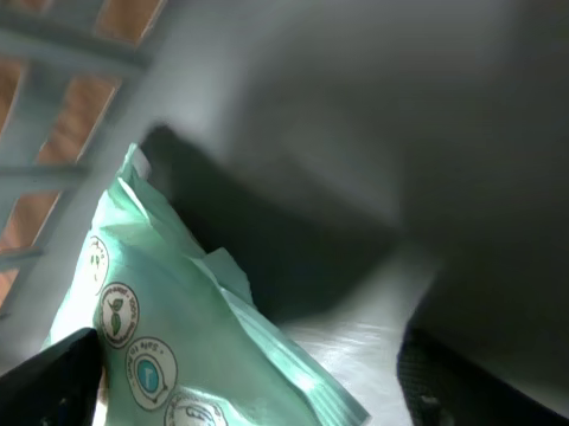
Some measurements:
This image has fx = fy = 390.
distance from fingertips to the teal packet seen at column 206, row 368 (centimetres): 1.8
